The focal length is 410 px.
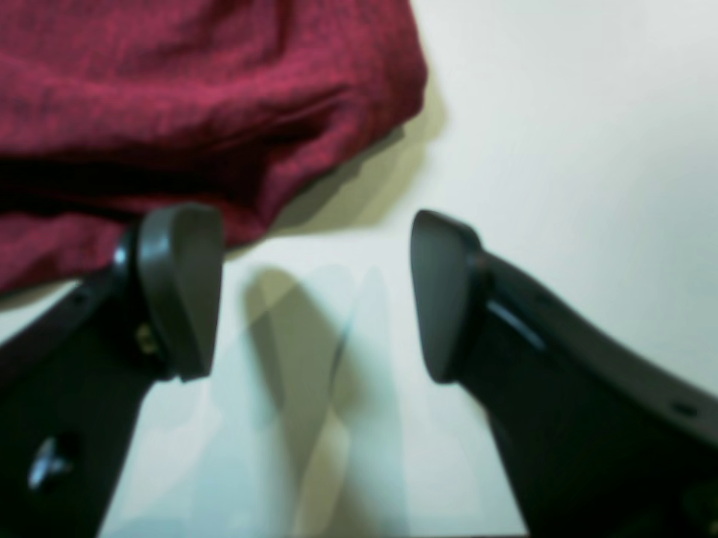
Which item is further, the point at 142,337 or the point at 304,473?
the point at 304,473

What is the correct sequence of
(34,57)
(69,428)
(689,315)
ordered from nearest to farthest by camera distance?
(69,428) < (34,57) < (689,315)

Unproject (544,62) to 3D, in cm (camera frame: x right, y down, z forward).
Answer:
(6.6, -7.5, 15.6)

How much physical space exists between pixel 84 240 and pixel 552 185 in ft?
0.533

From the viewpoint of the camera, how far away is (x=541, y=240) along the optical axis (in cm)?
15.4

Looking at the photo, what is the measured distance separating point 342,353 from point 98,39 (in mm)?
128

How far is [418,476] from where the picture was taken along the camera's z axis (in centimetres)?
14.4

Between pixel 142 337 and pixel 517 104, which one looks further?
pixel 517 104

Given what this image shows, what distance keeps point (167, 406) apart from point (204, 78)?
108 millimetres

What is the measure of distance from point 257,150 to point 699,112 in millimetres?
165

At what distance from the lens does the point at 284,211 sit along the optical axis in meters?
0.140

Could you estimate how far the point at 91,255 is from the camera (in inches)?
4.95

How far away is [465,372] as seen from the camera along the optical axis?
0.302 ft

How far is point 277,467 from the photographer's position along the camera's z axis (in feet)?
0.446

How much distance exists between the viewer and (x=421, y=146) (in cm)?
14.9

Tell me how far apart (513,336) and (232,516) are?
114 millimetres

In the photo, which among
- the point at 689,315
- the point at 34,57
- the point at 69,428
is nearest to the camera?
the point at 69,428

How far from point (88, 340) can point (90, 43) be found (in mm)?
106

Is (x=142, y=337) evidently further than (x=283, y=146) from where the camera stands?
No

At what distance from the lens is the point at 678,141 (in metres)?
0.164

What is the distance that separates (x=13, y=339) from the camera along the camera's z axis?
2.37 inches

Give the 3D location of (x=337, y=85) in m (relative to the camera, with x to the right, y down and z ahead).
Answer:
(-0.007, -0.054, 0.121)

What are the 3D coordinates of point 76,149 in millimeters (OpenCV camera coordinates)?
(-78, -33, 106)
